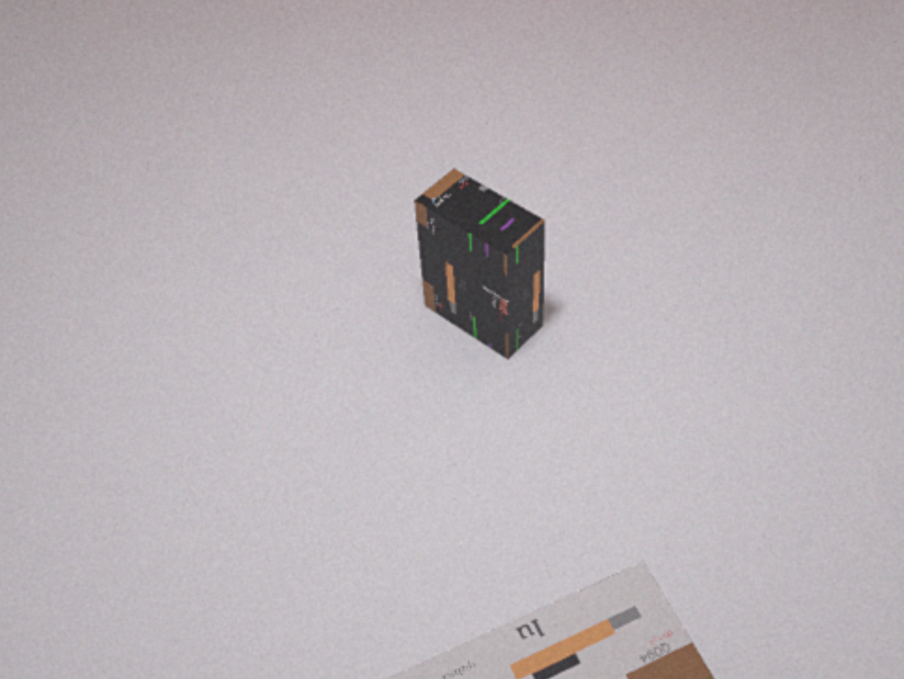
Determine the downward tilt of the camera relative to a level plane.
51 deg
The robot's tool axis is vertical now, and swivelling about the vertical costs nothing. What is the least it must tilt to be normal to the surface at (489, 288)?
90 deg
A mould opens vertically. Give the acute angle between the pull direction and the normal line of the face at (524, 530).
0 deg
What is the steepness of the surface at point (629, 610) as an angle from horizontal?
0 deg
